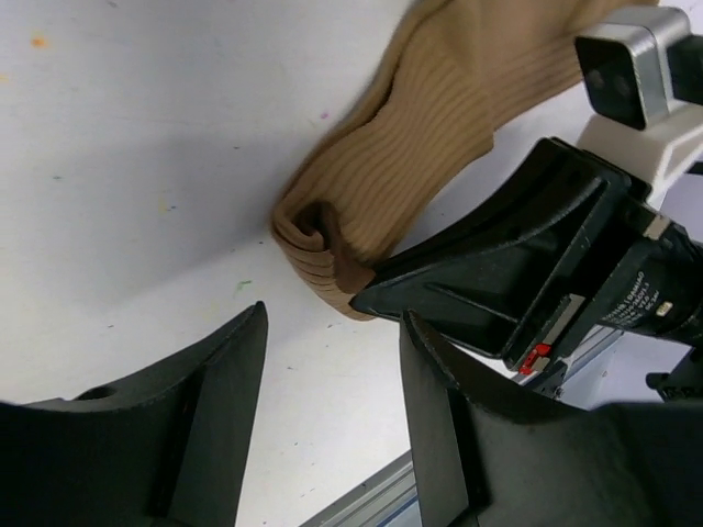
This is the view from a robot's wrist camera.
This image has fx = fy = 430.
**From the camera's point of view, how much farther is the spot at pixel x=465, y=29 than the spot at pixel x=245, y=372?
A) 0.3 in
B) 1.3 in
C) 0.6 in
D) 2.7 in**
D

**What distance is the spot at pixel x=227, y=66 from the camera at?
A) 10.3 in
B) 5.8 in**
B

**How far apart, point to point, are the spot at pixel x=227, y=66 and the spot at pixel x=510, y=214?
A) 2.4 in
B) 3.6 in
C) 5.4 in**
C

